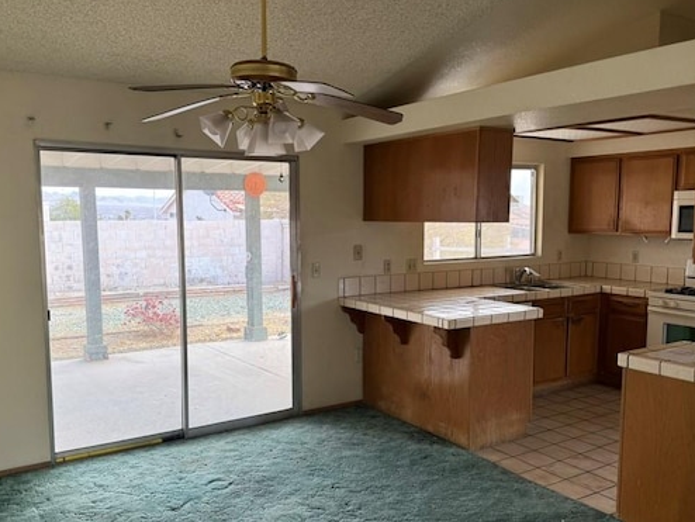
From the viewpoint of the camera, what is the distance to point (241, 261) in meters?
4.28

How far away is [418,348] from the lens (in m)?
4.34

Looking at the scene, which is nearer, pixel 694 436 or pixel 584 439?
pixel 694 436

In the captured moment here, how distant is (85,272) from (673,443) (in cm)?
327

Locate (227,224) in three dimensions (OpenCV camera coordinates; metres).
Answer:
(-0.84, -0.25, 4.21)

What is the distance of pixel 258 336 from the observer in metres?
4.42

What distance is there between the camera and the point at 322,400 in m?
4.70

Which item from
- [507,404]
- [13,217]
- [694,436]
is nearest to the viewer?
[694,436]

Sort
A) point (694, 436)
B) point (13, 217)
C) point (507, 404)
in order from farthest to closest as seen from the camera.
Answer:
point (507, 404) → point (13, 217) → point (694, 436)

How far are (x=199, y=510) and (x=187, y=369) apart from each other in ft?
3.98

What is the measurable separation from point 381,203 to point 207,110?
1441mm

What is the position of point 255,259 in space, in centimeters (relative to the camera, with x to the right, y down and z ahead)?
(-66, -1, 435)

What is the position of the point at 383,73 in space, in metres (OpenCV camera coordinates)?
(0.24, -1.24, 4.13)

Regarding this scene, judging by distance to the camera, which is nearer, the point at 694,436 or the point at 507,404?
the point at 694,436

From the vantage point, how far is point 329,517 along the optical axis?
300cm

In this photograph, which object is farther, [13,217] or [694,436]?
[13,217]

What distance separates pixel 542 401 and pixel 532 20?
2966 millimetres

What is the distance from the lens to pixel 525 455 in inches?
153

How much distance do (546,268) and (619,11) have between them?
2.71m

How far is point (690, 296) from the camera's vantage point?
4607mm

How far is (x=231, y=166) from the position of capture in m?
4.20

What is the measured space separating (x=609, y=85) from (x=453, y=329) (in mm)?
1666

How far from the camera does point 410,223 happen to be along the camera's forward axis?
4.82 meters
